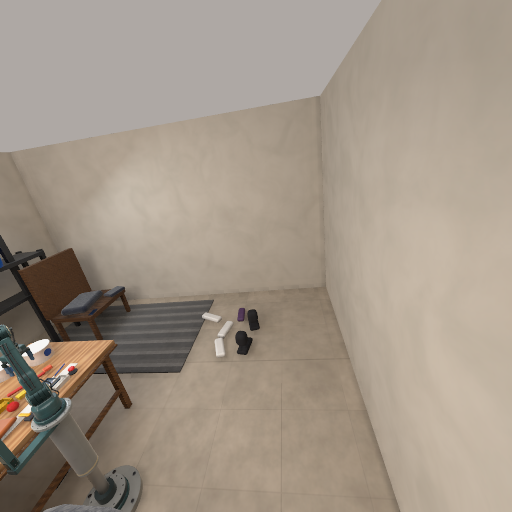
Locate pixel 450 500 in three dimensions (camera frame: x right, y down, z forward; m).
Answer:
(0.720, 0.905, 0.879)

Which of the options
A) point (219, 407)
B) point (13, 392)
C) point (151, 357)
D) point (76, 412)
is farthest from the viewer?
point (151, 357)

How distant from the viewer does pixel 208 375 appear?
2.500 meters

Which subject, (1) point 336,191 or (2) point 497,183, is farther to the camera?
(1) point 336,191

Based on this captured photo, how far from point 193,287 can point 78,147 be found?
8.524 feet

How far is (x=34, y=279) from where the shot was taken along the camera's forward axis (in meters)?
2.988

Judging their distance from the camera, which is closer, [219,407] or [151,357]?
[219,407]

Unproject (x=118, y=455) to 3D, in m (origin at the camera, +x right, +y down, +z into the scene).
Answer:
(-1.099, 1.594, 1.898)

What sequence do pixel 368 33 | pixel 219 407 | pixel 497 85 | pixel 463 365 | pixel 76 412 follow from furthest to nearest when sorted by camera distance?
pixel 76 412 > pixel 219 407 > pixel 368 33 > pixel 463 365 > pixel 497 85

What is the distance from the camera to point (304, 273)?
3.729 metres

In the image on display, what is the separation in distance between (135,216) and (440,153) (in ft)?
12.415

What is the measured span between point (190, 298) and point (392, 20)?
3.869 metres

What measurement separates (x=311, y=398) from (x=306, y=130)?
2.957 m

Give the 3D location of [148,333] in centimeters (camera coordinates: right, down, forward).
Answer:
(-147.8, 106.6, 326.7)

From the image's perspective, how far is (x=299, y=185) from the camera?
126.85 inches

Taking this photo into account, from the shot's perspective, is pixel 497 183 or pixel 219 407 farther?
pixel 219 407

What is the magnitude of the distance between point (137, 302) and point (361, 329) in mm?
3696

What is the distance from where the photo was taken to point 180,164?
3273 millimetres

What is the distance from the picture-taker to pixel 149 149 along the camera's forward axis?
3.237 m

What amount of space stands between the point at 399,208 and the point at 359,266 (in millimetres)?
791

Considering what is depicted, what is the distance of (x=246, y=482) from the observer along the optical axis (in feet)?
5.335

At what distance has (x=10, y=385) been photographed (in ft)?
5.742

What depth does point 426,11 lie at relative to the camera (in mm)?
769
